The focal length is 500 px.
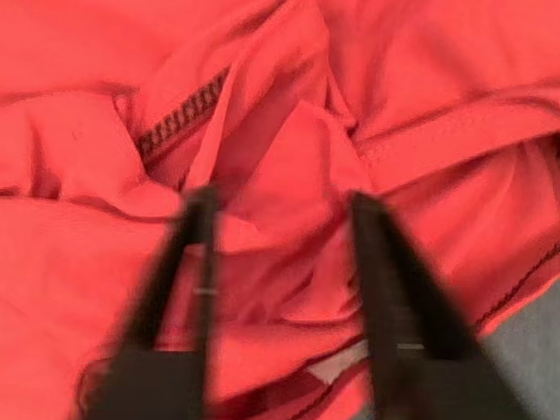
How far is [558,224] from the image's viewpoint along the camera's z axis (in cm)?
15.5

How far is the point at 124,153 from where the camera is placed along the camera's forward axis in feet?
0.499

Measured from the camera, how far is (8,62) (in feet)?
0.559

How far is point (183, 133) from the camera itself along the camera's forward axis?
6.15 inches

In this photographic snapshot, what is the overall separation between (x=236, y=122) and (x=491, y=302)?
9.4 cm

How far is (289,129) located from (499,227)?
0.068 metres

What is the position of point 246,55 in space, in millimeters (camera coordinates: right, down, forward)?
(-10, -44, 144)

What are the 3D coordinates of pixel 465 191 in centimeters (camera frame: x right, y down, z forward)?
(5.3, -0.5, 14.9)

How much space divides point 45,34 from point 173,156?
0.213 feet

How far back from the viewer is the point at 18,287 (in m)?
0.153

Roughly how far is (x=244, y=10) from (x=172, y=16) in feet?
0.100

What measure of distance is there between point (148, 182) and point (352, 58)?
0.073 meters

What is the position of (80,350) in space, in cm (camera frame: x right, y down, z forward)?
(-6.5, 4.6, 15.9)

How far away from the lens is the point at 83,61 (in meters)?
0.170

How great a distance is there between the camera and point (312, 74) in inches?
5.94

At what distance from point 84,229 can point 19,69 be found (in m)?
0.067

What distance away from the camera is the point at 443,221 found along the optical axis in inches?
5.92

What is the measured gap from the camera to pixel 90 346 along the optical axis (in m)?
0.158
